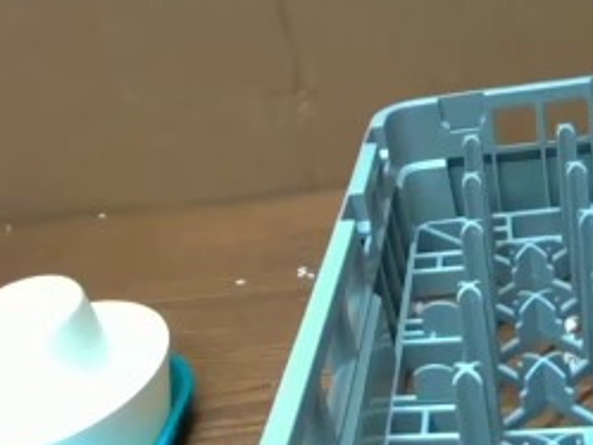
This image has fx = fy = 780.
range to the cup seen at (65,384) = 36 centimeters
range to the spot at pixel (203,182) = 69 centimeters
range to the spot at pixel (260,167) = 67 centimeters
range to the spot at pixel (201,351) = 48 centimeters
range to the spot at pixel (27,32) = 66 centimeters
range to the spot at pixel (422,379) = 38 centimeters
